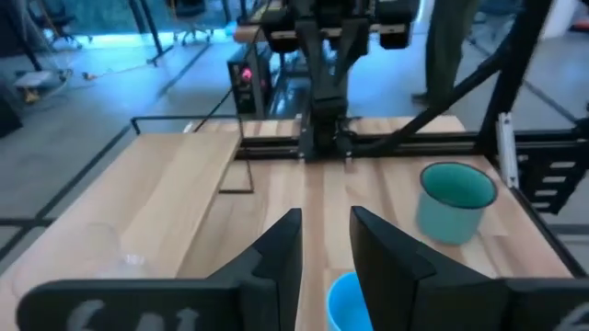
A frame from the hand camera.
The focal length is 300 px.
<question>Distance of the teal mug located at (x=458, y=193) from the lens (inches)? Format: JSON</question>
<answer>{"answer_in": 19.8}</answer>
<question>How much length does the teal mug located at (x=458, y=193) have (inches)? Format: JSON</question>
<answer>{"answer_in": 5.3}</answer>
